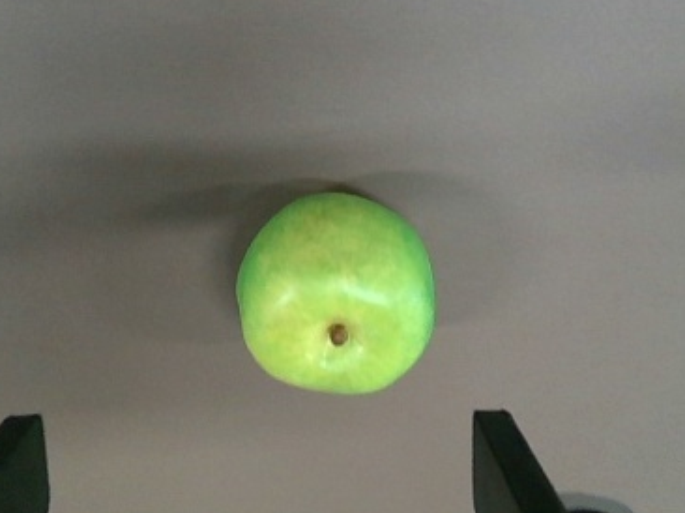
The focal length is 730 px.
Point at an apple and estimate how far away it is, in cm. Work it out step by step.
Position in the image: (335, 294)
Endpoints: (335, 191), (335, 394)
Apparent size = 394 - 191 = 203 px
Physical size ~ 8.1 cm
Distance = focal length * physical size / apparent size = 730 * 8.1 / 203 = 29.1 cm
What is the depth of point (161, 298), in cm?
34.7
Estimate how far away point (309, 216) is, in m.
0.290
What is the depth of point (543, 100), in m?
0.308
